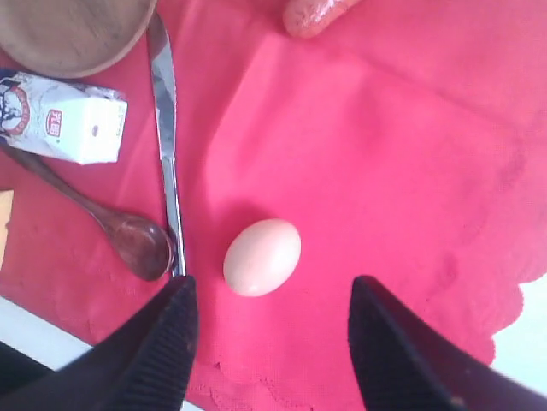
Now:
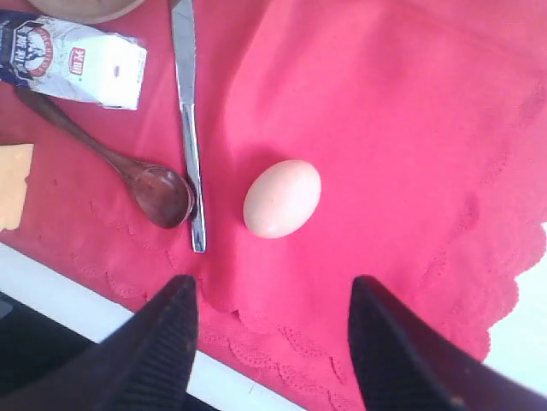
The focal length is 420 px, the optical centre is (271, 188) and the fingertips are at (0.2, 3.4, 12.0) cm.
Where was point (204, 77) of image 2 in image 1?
[185, 131]
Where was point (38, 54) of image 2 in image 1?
[14, 114]
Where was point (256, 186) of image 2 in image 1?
[237, 244]
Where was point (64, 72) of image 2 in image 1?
[41, 133]
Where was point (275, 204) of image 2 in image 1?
[255, 263]
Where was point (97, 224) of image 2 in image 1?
[78, 273]
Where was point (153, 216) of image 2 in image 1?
[134, 266]
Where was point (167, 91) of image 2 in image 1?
[149, 139]
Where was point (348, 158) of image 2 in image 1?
[328, 217]
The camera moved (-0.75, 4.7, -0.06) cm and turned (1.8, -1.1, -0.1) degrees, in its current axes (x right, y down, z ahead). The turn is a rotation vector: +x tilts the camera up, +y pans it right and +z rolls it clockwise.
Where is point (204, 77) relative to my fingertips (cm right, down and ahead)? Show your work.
Same point in image 1: (185, 131)
Lens distortion: small
With the camera's turn undone = (185, 131) rotated by (-1.8, 1.1, 0.1) degrees = (194, 144)
Shift in y = 144 - 77 = 67 px
Pixels from centre = 144 - 188 = -44 px
Depth = (focal length * move down - pixels from centre * move ahead) / shift = (420 * 4.7 - (-44) * (-0.06)) / 67 = (1974 - 2.64) / 67 = 1971.36 / 67 = 29.4 cm
Right of the camera = (x - centre x) * depth / focal length = (204 - 271) * 29.4 / 420 = -4.7 cm
Down from the camera = (y - centre y) * depth / focal length = (77 - 188) * 29.4 / 420 = -7.8 cm
Offset = (right, down, depth) - fingertips = (-4.7, -7.8, 29.4) - (0.2, 3.4, 12.0) = (-4.9, -11.2, 17.4) cm
Would the fingertips close on that exact spot? no
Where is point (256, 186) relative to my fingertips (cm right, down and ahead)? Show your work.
Same point in image 1: (237, 244)
Lens distortion: small
With the camera's turn undone = (237, 244) rotated by (-1.8, 1.1, 0.1) degrees = (245, 257)
Shift in y = 257 - 186 = 71 px
Pixels from centre = 257 - 188 = 69 px
Depth = (focal length * move down - pixels from centre * move ahead) / shift = (420 * 4.7 - 69 * (-0.06)) / 71 = (1974 - (-4.14)) / 71 = 1978.14 / 71 = 27.9 cm
Right of the camera = (x - centre x) * depth / focal length = (256 - 271) * 27.9 / 420 = -1.0 cm
Down from the camera = (y - centre y) * depth / focal length = (186 - 188) * 27.9 / 420 = -0.1 cm
Offset = (right, down, depth) - fingertips = (-1.0, -0.1, 27.9) - (0.2, 3.4, 12.0) = (-1.2, -3.5, 15.9) cm
Would the fingertips close on that exact spot? no
